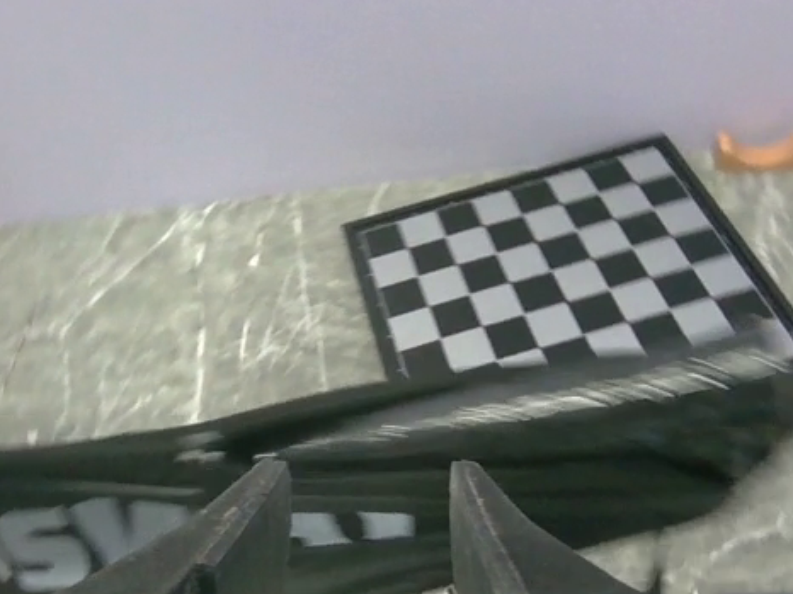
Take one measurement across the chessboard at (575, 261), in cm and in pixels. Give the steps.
True size ≈ 35.8 cm
Opposite edges: (348, 241), (772, 279)
Size in pixels = √((772 - 348)² + (279 - 241)²) = 426 px
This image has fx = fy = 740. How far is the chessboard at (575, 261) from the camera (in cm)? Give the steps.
Depth = focal length · true size / size in pixels = 740 · 35.8 / 426 = 62.2 cm
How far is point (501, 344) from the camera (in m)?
0.589
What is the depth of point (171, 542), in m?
0.098
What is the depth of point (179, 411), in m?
0.627
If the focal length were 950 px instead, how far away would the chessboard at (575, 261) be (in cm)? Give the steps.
Depth = focal length · true size / size in pixels = 950 · 35.8 / 426 = 79.8 cm
